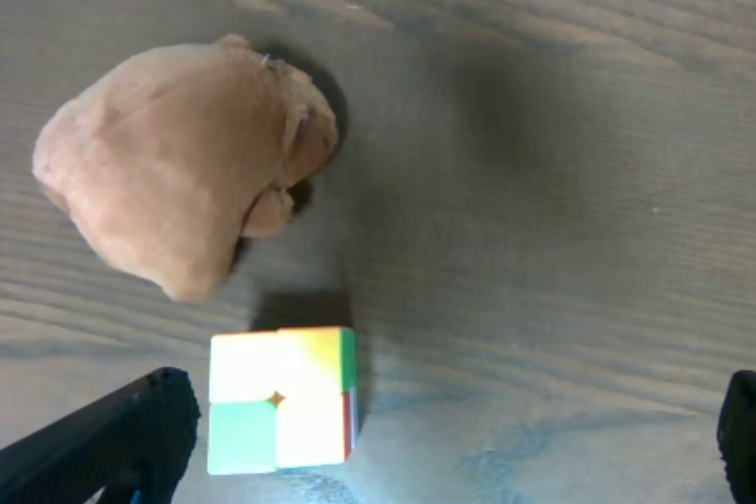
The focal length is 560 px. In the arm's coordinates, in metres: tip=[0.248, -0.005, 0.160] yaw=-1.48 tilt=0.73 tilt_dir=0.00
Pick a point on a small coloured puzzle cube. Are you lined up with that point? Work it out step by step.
Small coloured puzzle cube: pixel (283, 384)
Going straight down, the gripper lands at: (419, 372)
Gap right in the image ≈ -0.052 m
Gap up in the image ≈ -0.003 m
Image right, in the arm's axes = (cos(yaw), sin(yaw)) = (cos(-1.48), sin(-1.48)) = (0.091, -0.996)
Image up, in the arm's axes = (-sin(yaw), cos(yaw)) = (0.996, 0.091)
Move = gap right × image right + gap up × image up = -0.052 × (0.091, -0.996) + (-0.003) × (0.996, 0.091) = (-0.008, 0.052) m
Target = tip + move = (0.248, -0.005) + (-0.008, 0.052) = (0.240, 0.047) m
Length of the move = √((-0.008)² + 0.052²) = 0.053 m
Lined up (within 0.02 m)? 0.053 ≥ 0.02, so no
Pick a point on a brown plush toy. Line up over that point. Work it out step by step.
Brown plush toy: pixel (174, 153)
Going straight down, the gripper lands at: (419, 372)
Gap right in the image ≈ -0.090 m
Gap up in the image ≈ 0.074 m
Image right, in the arm's axes = (cos(yaw), sin(yaw)) = (cos(-1.48), sin(-1.48)) = (0.091, -0.996)
Image up, in the arm's axes = (-sin(yaw), cos(yaw)) = (0.996, 0.091)
Move = gap right × image right + gap up × image up = -0.090 × (0.091, -0.996) + 0.074 × (0.996, 0.091) = (0.066, 0.096) m
Target = tip + move = (0.248, -0.005) + (0.066, 0.096) = (0.314, 0.091) m
Length of the move = √(0.066² + 0.096²) = 0.116 m
Lined up to begin with (within 0.02 m)? 0.116 ≥ 0.02, so no
